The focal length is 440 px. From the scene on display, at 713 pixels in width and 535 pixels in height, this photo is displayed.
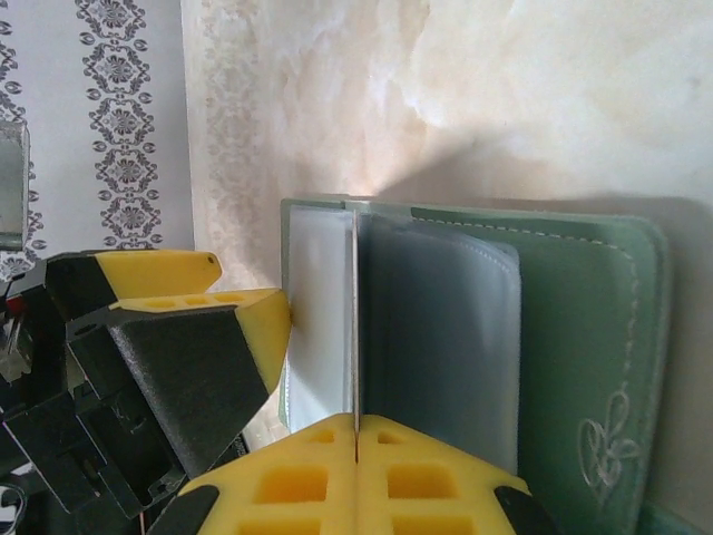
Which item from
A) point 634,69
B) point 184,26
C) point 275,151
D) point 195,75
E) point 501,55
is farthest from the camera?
point 184,26

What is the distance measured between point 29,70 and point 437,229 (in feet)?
1.912

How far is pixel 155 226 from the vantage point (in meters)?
0.581

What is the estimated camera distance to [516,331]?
8.1 centimetres

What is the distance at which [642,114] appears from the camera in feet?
0.198

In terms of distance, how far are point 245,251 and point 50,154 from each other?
38.1 cm

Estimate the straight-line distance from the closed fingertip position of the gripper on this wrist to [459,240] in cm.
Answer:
4.7

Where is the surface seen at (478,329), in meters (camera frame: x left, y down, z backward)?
(-0.025, 0.012, -0.090)

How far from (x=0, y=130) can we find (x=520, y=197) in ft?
0.510

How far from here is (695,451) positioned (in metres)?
0.058

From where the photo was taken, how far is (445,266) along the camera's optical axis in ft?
0.323

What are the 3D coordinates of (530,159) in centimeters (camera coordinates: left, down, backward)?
(-3.1, -2.0, -7.8)

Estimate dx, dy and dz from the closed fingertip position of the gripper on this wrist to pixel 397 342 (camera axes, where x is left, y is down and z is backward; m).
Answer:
(-0.010, -0.017, -0.023)

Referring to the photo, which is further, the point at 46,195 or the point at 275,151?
the point at 46,195

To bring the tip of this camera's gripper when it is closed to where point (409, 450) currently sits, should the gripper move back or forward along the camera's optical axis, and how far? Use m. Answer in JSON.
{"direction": "back", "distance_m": 0.019}

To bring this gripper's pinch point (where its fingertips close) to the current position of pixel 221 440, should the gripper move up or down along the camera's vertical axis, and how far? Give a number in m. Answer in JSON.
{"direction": "down", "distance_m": 0.021}

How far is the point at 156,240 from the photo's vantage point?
0.586m

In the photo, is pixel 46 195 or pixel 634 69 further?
pixel 46 195

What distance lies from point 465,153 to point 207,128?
0.348 meters

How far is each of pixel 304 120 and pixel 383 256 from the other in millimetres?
84

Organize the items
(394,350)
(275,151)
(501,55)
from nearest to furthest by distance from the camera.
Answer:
1. (501,55)
2. (394,350)
3. (275,151)

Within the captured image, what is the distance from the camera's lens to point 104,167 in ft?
1.768

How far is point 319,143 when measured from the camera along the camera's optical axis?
164mm

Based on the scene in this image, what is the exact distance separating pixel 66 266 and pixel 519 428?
22.2cm

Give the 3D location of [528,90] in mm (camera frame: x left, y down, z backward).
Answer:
(-31, -32, -77)

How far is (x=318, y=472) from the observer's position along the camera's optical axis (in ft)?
0.232
